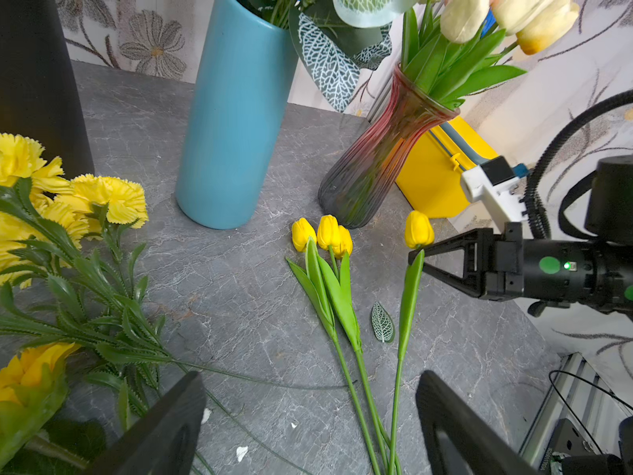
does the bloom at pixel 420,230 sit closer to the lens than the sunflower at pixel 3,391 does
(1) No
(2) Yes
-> 1
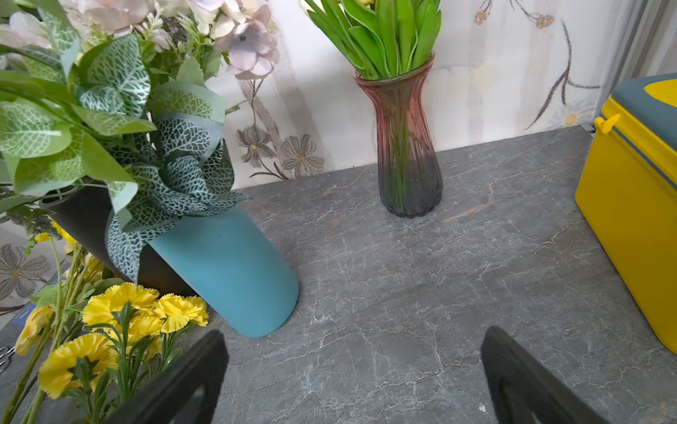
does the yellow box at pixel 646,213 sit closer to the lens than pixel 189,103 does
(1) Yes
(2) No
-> 2
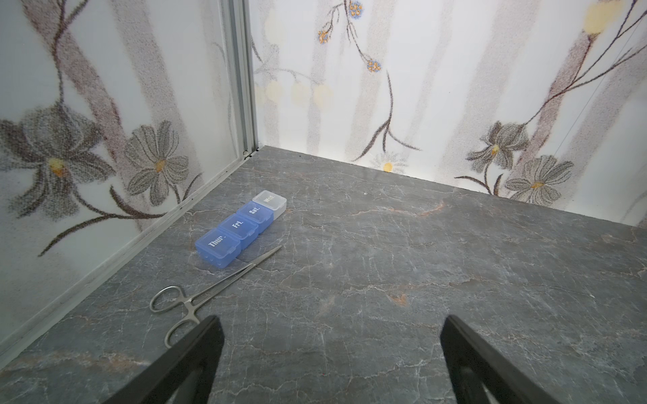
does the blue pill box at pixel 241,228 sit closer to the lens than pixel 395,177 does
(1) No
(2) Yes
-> 2
